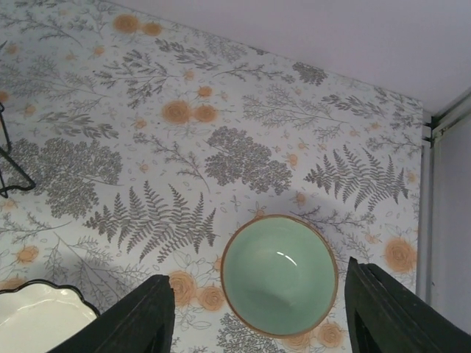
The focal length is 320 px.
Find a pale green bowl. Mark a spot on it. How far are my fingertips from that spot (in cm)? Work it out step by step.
Where the fingertips would meet: pixel (257, 291), depth ≈ 9.5 cm
Pale green bowl: pixel (279, 273), depth ≈ 35.9 cm
Ahead = object depth − fingertip depth = 35.9 − 9.5 = 26.4 cm
Right of the fingertips ≈ 3.0 cm
Down from the fingertips ≈ 7.4 cm
Straight-line distance = √(ahead² + right² + down²) = √(26.4² + 3.0² + 7.4²) = 27.6 cm
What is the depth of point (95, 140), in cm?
41.6
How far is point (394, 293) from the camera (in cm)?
7.1
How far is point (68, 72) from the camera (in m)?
0.448
